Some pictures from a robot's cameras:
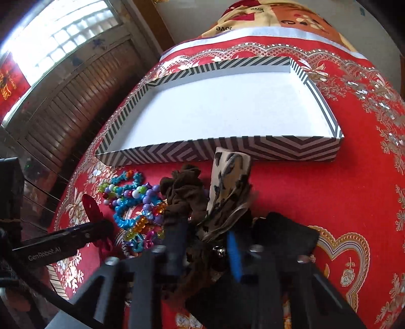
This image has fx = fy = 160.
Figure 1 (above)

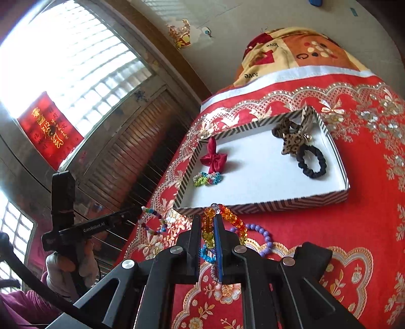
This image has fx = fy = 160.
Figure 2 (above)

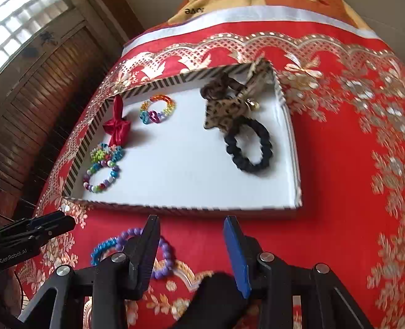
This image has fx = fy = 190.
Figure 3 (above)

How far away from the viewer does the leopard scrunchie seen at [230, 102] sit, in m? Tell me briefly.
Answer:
That's 0.232 m.
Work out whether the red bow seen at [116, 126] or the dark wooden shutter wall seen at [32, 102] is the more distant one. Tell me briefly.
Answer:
The dark wooden shutter wall is the farther one.
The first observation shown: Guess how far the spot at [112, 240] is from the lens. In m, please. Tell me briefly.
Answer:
The depth is 0.166 m.
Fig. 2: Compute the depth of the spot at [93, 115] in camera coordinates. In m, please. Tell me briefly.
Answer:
It's roughly 0.447 m from the lens.
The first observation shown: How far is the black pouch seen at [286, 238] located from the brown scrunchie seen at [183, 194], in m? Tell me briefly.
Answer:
Just about 0.084 m.
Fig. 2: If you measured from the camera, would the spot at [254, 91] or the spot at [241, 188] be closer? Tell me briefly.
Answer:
The spot at [241, 188] sits closer.
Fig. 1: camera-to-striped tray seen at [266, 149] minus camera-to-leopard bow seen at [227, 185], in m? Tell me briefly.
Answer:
0.041 m, approximately.
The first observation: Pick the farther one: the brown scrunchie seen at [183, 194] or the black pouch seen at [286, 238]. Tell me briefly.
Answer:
That's the brown scrunchie.
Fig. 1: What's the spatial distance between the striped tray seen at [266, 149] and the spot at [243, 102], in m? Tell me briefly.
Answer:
~0.115 m
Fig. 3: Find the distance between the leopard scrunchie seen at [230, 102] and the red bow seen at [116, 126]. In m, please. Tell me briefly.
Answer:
approx 0.202 m
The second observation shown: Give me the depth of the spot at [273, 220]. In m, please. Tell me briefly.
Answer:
0.227 m.
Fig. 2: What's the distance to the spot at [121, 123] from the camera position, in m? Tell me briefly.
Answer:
Looks like 0.530 m.
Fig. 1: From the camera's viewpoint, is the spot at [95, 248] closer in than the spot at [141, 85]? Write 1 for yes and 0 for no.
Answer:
1
